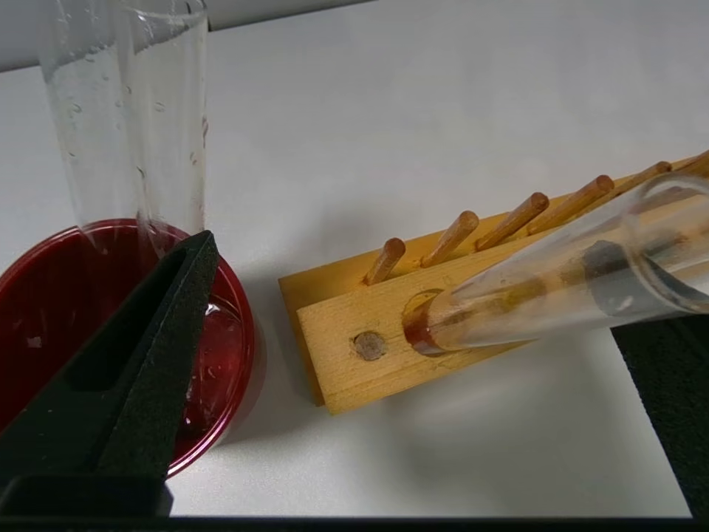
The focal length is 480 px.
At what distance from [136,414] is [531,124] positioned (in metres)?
0.265

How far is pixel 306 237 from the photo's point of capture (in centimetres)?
24.8

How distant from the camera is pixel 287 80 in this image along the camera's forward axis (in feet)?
0.892

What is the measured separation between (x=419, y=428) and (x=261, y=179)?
0.151m

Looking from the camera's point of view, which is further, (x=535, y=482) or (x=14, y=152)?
(x=14, y=152)

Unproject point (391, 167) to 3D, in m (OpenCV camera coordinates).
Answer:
(0.020, -0.054, 0.262)

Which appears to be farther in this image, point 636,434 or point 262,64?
point 262,64

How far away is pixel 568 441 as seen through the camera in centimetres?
23.3

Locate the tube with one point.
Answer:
(582, 284)

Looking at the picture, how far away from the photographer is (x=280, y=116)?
266mm

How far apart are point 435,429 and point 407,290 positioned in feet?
0.346

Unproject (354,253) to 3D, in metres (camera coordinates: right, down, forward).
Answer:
(0.000, -0.006, 0.248)

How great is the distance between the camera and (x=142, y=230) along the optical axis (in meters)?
0.151

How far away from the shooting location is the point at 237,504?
214 millimetres

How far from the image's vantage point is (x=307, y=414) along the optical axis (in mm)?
226

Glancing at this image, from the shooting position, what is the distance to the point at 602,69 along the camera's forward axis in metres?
0.291

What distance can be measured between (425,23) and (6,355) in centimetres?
27.3

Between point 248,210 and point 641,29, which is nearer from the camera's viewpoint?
point 248,210
